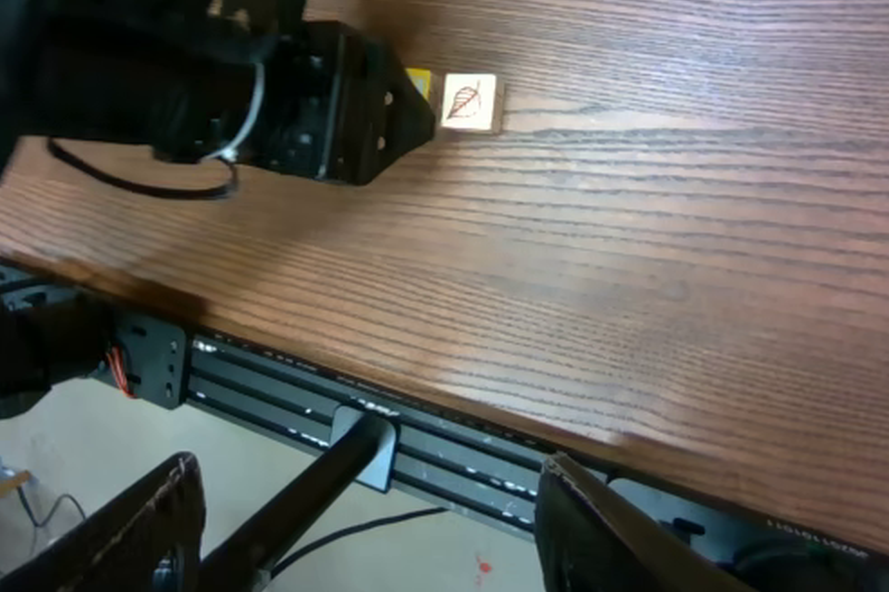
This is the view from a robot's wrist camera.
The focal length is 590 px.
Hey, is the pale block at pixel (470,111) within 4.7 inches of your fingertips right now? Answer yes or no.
no
